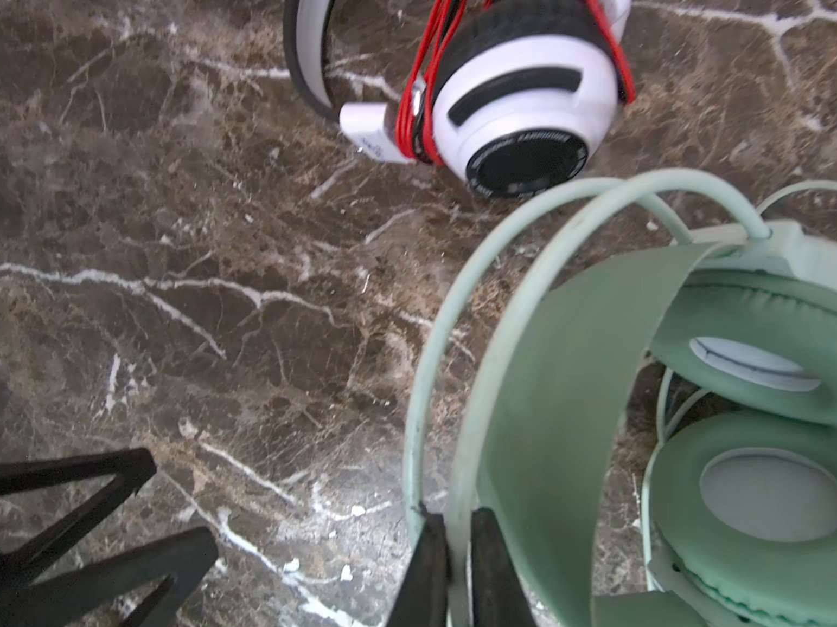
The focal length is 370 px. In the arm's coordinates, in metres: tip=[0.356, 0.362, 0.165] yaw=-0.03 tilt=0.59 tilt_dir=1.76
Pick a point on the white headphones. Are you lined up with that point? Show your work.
White headphones: pixel (507, 111)
Spot straight below the gripper: (490, 426)
Offset right in the picture ≈ 0.015 m
Offset up in the picture ≈ 0.147 m
Picture right, in the arm's axes = (cos(yaw), sin(yaw)) = (cos(-0.03), sin(-0.03)) = (1.000, -0.030)
Picture up, in the arm's axes = (-sin(yaw), cos(yaw)) = (0.030, 1.000)
Move = offset right · picture right + offset up · picture up = 0.015 · (1.000, -0.030) + 0.147 · (0.030, 1.000) = (0.019, 0.147) m
New position = tip + move = (0.356, 0.362) + (0.019, 0.147) = (0.375, 0.509) m
Length of the move = √(0.019² + 0.147²) = 0.148 m
Lined up (within 0.02 m)? 0.148 ≥ 0.02, so no
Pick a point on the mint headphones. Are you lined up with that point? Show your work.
Mint headphones: pixel (778, 296)
Spot straight below the gripper: (490, 426)
Offset right in the picture ≈ 0.102 m
Offset up in the picture ≈ 0.060 m
Picture right, in the arm's axes = (cos(yaw), sin(yaw)) = (cos(-0.03), sin(-0.03)) = (1.000, -0.030)
Picture up, in the arm's axes = (-sin(yaw), cos(yaw)) = (0.030, 1.000)
Move = offset right · picture right + offset up · picture up = 0.102 · (1.000, -0.030) + 0.060 · (0.030, 1.000) = (0.104, 0.057) m
New position = tip + move = (0.356, 0.362) + (0.104, 0.057) = (0.460, 0.419) m
Length of the move = √(0.104² + 0.057²) = 0.119 m
Lined up (within 0.02 m)? 0.119 ≥ 0.02, so no
